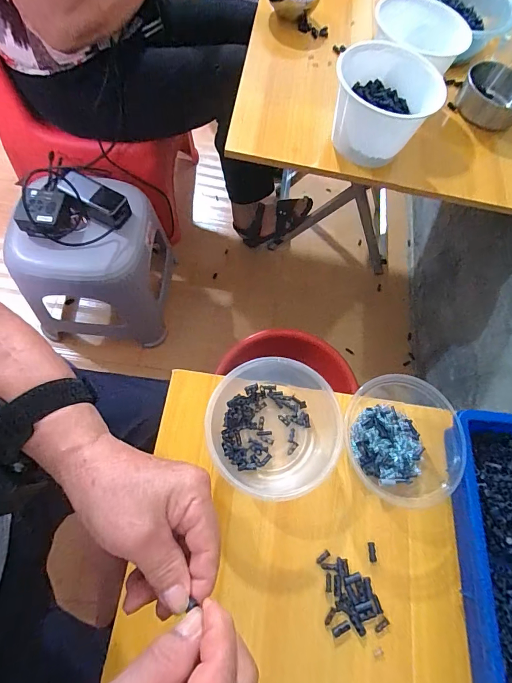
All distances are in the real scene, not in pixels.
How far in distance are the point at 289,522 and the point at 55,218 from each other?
692mm

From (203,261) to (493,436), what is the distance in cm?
90.2

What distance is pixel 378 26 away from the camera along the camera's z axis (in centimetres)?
64.4

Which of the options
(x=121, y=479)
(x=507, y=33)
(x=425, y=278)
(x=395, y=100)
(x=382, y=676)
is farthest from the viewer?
(x=425, y=278)

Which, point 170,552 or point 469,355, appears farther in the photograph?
point 469,355

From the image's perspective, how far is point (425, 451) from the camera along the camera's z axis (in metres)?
0.455

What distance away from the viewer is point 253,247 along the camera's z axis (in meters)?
1.143

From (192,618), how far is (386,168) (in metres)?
0.670

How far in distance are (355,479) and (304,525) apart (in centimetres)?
7.7

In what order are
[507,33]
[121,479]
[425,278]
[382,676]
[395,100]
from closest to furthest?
[121,479] < [382,676] < [395,100] < [507,33] < [425,278]

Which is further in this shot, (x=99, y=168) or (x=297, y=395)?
(x=99, y=168)

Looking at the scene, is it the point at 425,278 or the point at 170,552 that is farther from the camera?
the point at 425,278

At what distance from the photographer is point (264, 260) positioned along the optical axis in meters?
1.150

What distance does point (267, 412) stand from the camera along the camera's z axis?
1.472ft

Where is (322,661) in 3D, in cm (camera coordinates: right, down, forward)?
(6.6, 31.1, 37.0)

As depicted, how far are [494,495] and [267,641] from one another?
0.289 meters

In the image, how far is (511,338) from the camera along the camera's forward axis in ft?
2.296

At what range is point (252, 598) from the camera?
382 millimetres

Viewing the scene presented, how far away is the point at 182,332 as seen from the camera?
1.058 metres

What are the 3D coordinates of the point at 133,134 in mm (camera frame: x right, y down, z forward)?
(-283, -482, 854)

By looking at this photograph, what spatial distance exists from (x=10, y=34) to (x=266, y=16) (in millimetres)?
504

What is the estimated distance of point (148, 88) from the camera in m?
0.776

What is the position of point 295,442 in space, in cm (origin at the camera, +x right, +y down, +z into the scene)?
(4.8, 11.8, 43.7)
